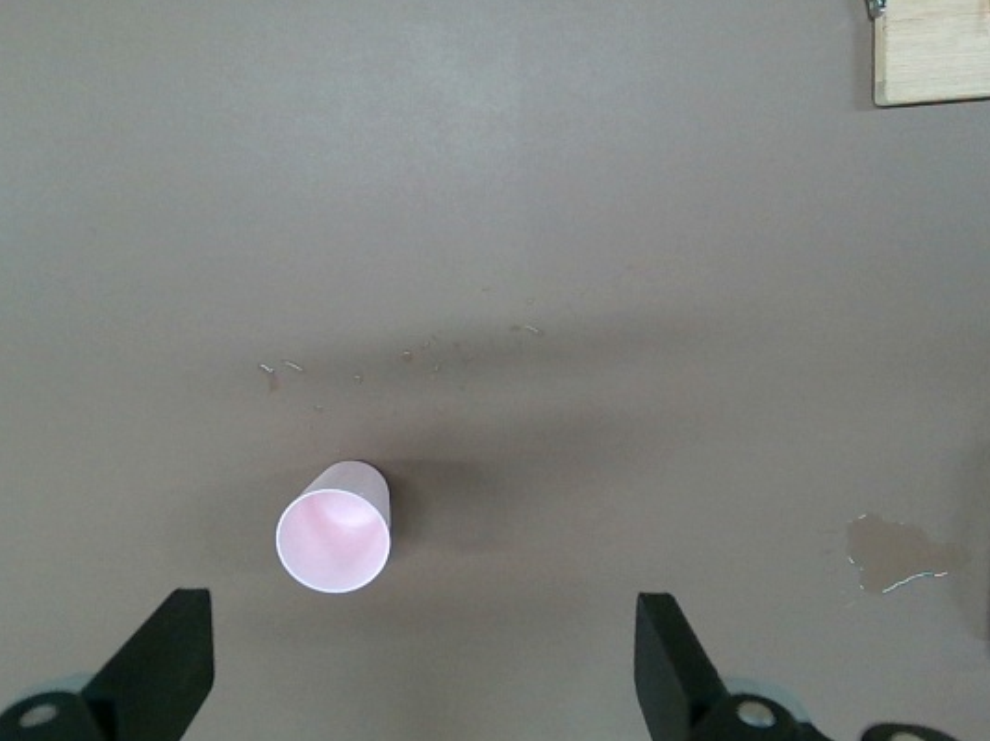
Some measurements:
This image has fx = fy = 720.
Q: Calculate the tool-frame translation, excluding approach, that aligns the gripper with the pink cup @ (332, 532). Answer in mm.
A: left 95 mm and down 116 mm
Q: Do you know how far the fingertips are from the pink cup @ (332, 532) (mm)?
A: 393 mm
